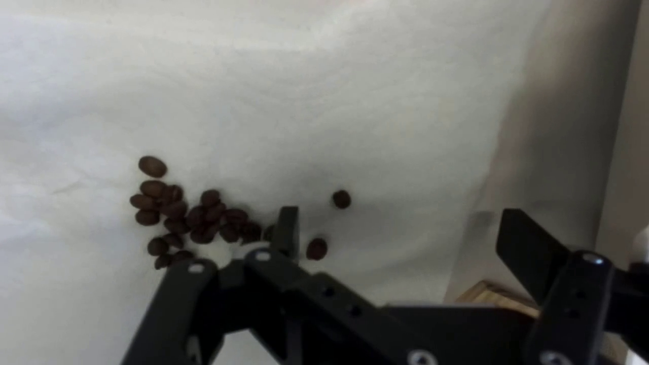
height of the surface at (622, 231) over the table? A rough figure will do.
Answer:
4 cm
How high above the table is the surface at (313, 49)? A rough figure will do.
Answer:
0 cm
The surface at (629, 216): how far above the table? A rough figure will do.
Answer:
4 cm
